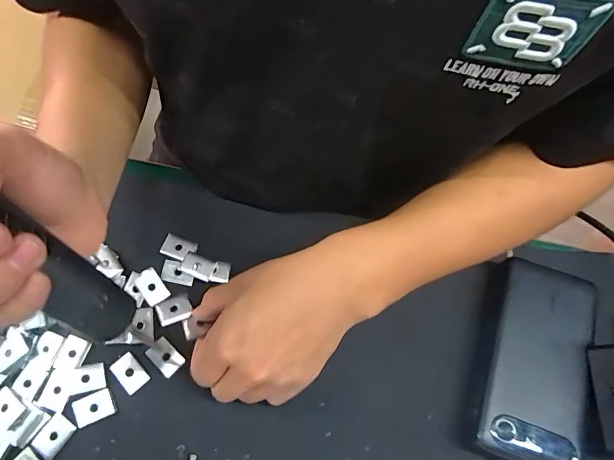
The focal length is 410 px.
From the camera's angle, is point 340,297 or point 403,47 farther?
point 340,297

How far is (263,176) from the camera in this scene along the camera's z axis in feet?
1.079

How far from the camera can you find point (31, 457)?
26.3 centimetres

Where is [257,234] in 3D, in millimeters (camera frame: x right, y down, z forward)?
(-46, 5, 361)

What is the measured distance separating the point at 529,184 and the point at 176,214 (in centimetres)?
26.6

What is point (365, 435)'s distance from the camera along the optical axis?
0.319m

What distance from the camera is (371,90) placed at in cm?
23.7

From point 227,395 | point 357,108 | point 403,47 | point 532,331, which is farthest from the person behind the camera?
point 532,331

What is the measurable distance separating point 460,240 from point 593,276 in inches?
6.97

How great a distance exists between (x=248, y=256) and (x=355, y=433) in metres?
0.163

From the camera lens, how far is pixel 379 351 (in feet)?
1.138

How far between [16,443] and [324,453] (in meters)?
0.227

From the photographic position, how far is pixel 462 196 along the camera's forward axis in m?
0.291

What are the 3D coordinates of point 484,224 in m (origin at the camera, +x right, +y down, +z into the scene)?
(0.113, -0.002, 0.297)

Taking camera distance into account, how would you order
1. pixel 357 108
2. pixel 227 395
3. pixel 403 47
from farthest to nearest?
1. pixel 227 395
2. pixel 357 108
3. pixel 403 47

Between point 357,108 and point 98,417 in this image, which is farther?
point 98,417

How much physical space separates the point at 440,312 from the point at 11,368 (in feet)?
1.137

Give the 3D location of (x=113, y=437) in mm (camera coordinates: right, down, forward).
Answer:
(-144, 155, 282)

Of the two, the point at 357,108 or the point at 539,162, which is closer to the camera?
the point at 357,108

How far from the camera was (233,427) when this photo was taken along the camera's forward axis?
11.86 inches

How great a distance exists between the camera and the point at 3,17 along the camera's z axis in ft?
2.000

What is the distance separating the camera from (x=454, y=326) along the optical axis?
36.2 centimetres

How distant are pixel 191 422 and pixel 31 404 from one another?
0.121 metres
